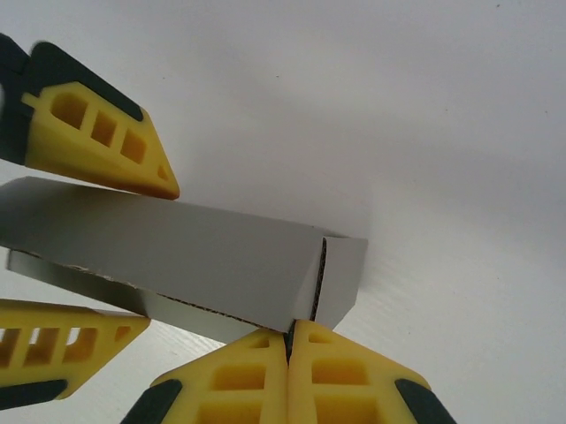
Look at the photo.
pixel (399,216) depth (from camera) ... 217 mm
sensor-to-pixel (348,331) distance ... 218 mm
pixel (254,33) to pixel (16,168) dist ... 241 mm
